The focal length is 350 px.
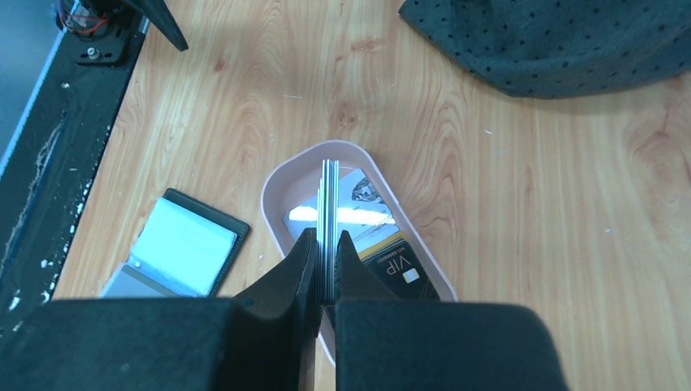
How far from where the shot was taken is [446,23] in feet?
1.13

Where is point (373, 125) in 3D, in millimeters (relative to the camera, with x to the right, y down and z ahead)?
(31, -68, 348)

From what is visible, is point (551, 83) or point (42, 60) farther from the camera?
point (42, 60)

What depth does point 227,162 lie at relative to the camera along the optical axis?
14.25 inches

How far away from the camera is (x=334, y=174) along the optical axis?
5.19 inches

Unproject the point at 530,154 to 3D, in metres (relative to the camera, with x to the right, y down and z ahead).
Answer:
(0.169, -0.035, 0.312)

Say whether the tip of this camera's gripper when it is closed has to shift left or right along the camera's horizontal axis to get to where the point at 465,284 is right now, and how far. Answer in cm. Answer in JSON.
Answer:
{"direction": "right", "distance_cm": 10.7}

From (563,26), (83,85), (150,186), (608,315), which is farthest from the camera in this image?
(83,85)

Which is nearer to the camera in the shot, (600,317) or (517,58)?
(600,317)

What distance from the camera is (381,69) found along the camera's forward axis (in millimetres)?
367

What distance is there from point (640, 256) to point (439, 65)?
240mm

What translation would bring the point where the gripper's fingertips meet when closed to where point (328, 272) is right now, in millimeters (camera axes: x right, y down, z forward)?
(2, 4, -45)

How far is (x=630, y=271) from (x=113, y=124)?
531mm

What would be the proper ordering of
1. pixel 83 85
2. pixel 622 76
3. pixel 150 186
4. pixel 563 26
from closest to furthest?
pixel 622 76 < pixel 563 26 < pixel 150 186 < pixel 83 85

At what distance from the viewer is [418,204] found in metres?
0.32

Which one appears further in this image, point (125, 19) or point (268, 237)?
point (125, 19)

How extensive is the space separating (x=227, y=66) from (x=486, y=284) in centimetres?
35.5

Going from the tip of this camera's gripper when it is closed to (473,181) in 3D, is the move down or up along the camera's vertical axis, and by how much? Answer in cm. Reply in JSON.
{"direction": "up", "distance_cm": 3.1}

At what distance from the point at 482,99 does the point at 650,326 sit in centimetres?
22.4

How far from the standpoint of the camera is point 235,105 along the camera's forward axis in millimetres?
384

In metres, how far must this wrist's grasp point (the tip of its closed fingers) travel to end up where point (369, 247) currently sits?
0.16

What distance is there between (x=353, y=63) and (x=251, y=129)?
5.08 inches

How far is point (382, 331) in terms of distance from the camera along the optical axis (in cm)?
3.2

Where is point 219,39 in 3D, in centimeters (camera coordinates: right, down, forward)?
(-14.8, -18.5, 42.0)

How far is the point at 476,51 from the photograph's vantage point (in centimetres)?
34.5

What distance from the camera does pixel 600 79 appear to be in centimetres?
28.8

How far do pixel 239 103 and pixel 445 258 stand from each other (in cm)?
26.6
